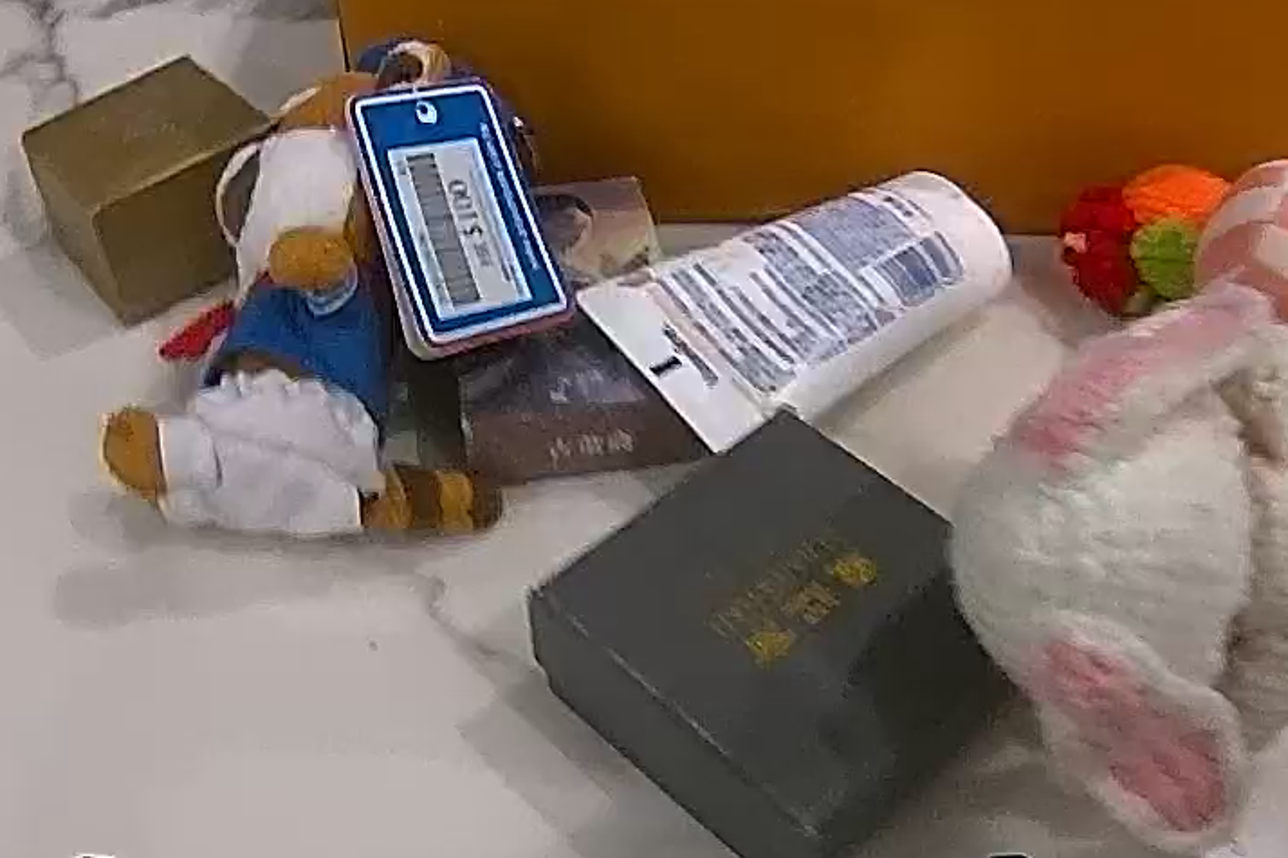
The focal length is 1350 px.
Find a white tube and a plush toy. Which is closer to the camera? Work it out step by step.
White tube: pixel (774, 318), depth ≈ 30.8 cm
Plush toy: pixel (273, 440), depth ≈ 27.6 cm
Depths: 27.6 < 30.8
Closer: plush toy
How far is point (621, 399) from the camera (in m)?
0.300
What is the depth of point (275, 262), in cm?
26.9
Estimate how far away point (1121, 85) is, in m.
0.328
